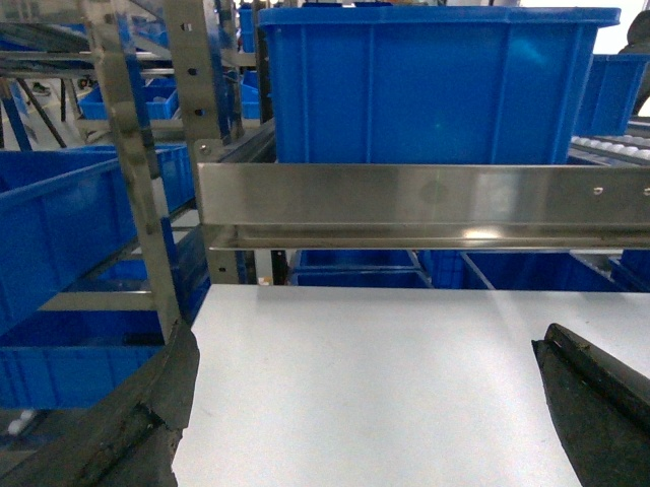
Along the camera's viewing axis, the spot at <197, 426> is 14.9 inches out.
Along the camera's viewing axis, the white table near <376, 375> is 17.1 inches out.
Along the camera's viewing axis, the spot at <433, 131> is 17.5 inches out.
